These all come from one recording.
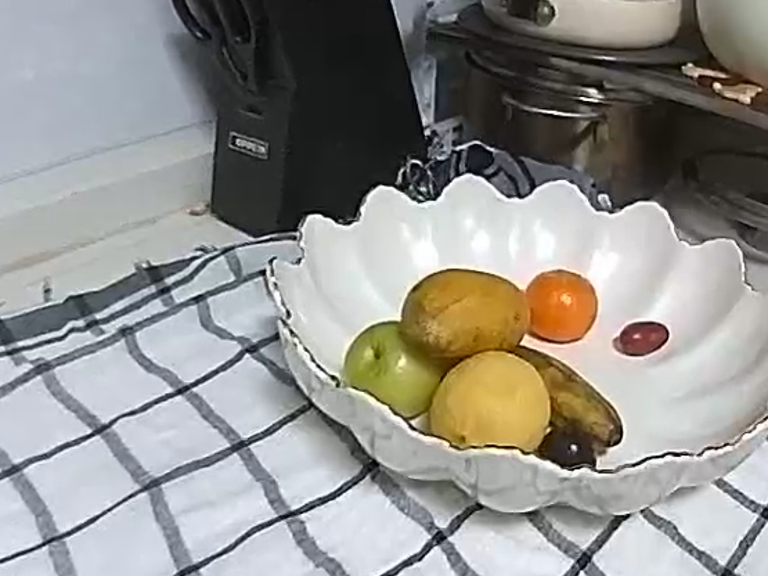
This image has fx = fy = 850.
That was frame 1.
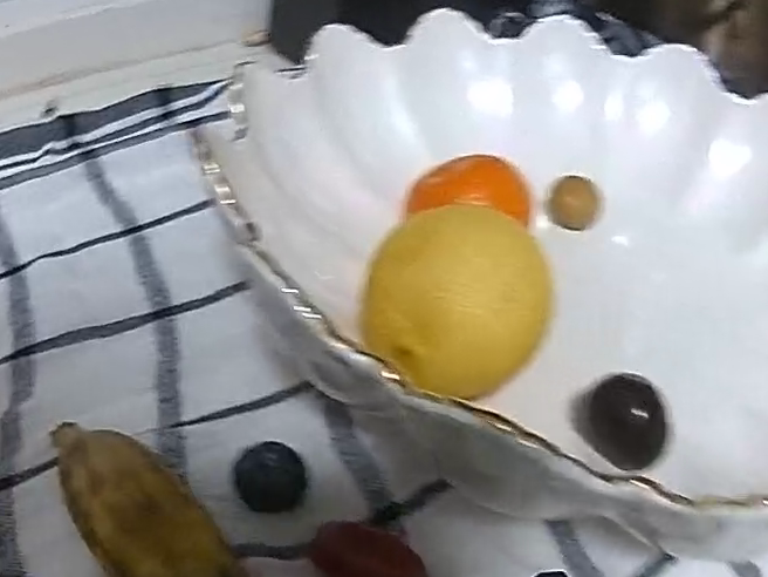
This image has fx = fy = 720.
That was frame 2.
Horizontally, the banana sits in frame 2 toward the left.
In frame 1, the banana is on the right.
